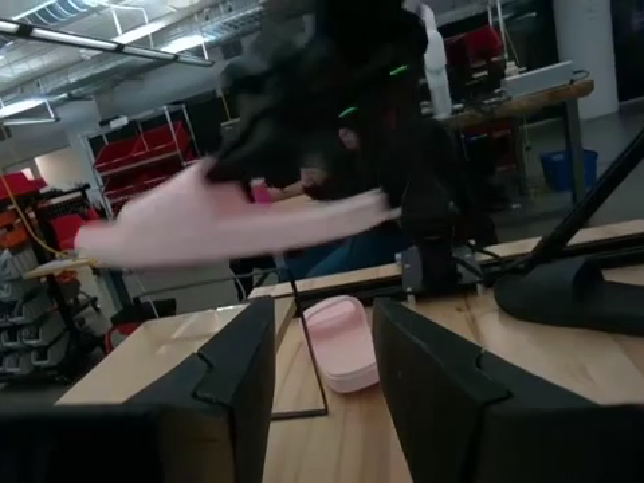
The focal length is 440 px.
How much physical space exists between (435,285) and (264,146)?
468 millimetres

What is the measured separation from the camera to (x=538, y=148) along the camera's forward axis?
13.731 feet

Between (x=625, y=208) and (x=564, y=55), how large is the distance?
98.73 inches

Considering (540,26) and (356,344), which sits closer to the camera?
(356,344)

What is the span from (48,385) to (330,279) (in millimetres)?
2583

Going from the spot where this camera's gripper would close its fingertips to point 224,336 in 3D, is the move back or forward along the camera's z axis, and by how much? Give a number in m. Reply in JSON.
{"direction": "back", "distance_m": 0.030}

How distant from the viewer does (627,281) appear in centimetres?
63.2

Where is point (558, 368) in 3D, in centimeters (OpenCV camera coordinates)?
(25.5, 13.8, 48.8)

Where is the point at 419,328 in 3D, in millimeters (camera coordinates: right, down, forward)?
(19, 17, 88)

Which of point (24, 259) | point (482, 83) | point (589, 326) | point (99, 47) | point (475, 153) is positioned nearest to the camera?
point (589, 326)

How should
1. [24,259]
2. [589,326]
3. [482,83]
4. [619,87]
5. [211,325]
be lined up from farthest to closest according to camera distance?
[619,87] → [482,83] → [24,259] → [589,326] → [211,325]

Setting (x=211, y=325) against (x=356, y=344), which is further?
(x=356, y=344)

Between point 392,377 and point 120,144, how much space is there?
5.01 m

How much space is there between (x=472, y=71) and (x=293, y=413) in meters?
2.92

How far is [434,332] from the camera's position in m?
0.09

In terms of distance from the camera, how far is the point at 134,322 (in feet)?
8.57

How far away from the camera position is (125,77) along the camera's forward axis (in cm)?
503.6

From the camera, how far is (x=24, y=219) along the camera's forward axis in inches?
94.72

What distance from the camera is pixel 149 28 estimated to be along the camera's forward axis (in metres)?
4.61

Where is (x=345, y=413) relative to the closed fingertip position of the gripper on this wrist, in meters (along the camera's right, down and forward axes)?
(0.025, 0.176, 0.384)

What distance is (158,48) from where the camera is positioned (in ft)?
16.18

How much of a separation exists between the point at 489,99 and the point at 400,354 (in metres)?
2.57

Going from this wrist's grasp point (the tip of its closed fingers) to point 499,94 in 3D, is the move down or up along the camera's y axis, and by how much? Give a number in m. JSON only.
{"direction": "up", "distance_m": 0.795}

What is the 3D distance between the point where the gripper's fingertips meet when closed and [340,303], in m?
0.57

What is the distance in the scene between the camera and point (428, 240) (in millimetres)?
726

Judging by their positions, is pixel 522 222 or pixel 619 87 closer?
pixel 522 222

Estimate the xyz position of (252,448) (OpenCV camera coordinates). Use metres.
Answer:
(-0.012, 0.036, 0.074)
